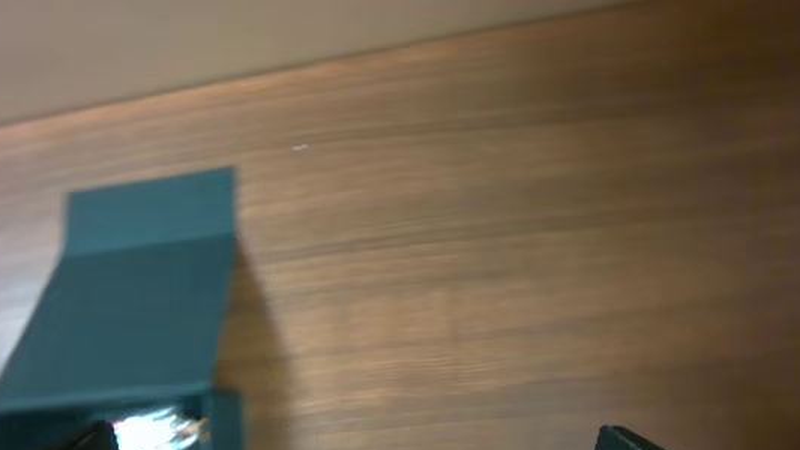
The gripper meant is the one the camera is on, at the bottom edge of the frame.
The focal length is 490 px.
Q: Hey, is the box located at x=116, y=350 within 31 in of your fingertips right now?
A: Yes
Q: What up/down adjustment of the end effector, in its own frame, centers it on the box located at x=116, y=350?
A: Down by 6.9 in
